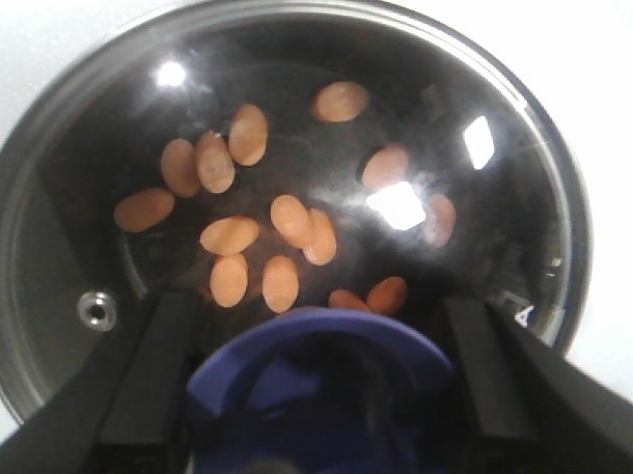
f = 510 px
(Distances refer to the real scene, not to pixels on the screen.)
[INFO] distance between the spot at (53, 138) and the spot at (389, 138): 13.9 cm
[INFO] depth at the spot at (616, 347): 28.6 cm
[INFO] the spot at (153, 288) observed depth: 23.6 cm
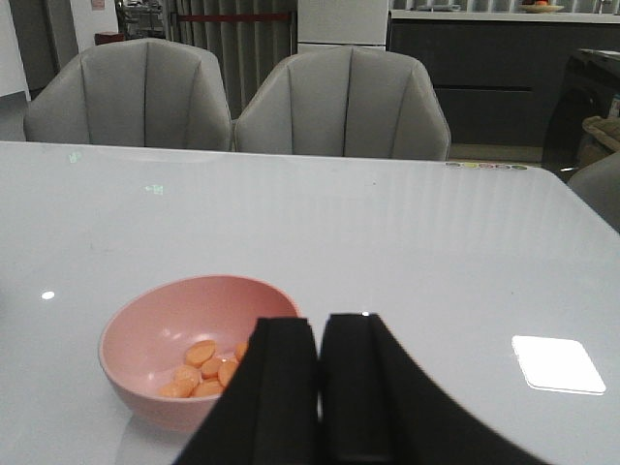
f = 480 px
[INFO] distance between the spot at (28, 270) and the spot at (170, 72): 77.9 cm
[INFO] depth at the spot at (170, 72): 116.0 cm
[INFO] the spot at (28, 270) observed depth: 50.1 cm
